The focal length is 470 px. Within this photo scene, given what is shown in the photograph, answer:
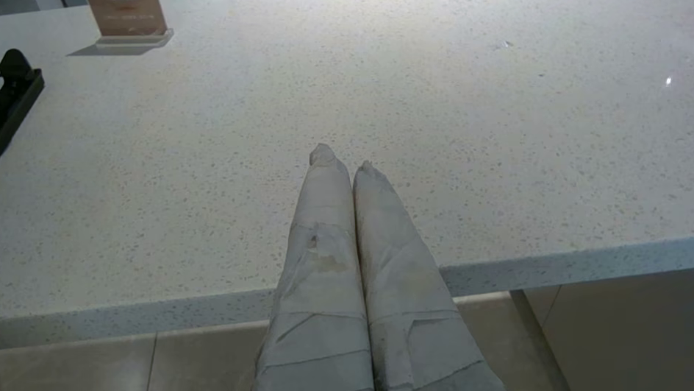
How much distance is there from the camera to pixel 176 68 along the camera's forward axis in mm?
555

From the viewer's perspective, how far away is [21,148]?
45.3cm

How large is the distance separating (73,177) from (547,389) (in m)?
1.119

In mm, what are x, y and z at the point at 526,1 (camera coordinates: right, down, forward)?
(228, -248, 633)

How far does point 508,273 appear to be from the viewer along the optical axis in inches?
13.48

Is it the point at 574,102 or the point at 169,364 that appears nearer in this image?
the point at 574,102

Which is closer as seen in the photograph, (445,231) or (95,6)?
(445,231)

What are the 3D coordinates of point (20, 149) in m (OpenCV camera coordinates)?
(-0.327, -0.047, 0.451)

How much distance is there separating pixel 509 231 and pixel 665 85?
0.863ft

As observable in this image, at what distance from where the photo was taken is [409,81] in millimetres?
503

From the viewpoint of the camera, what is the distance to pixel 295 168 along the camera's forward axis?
408 mm

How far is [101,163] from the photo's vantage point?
1.404 feet

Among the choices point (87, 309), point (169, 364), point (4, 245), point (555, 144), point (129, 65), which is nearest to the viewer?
point (87, 309)

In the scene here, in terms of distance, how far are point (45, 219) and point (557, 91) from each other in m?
0.481

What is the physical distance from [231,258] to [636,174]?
320 mm

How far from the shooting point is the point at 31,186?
40.7cm

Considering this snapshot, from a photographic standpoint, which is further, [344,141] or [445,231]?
[344,141]

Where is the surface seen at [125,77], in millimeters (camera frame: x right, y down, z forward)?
(-263, -139, 548)

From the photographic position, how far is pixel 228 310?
1.051ft

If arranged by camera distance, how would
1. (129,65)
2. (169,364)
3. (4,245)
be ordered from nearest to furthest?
(4,245) < (129,65) < (169,364)

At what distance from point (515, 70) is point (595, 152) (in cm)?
14.0

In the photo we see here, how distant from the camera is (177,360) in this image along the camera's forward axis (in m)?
1.239

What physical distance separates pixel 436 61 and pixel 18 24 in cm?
63.2
